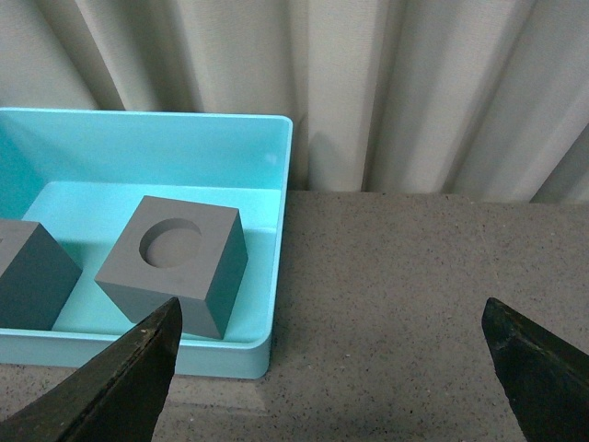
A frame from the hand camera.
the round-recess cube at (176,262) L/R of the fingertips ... left
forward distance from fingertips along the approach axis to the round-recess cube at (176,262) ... 16.5 cm
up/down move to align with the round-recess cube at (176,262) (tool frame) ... down: 10.5 cm
